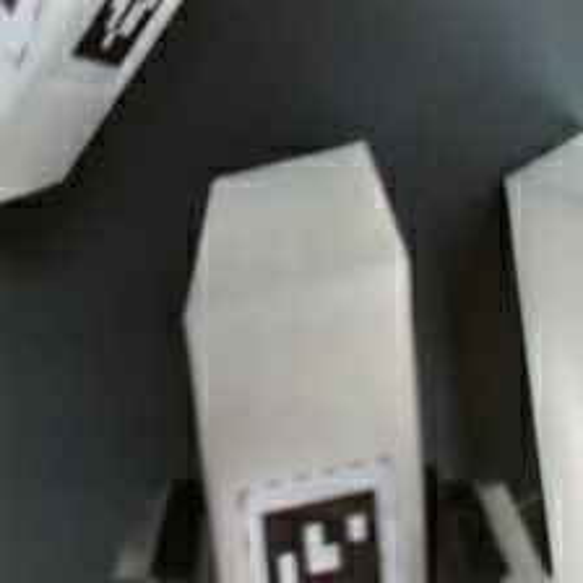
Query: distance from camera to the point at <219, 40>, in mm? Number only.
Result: 93
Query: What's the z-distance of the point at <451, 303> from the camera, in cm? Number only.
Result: 10.1
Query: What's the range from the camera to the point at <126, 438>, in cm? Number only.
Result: 10.4
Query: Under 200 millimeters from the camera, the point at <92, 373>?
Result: yes
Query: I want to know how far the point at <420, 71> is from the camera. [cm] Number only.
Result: 9.4
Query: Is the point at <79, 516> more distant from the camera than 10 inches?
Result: no
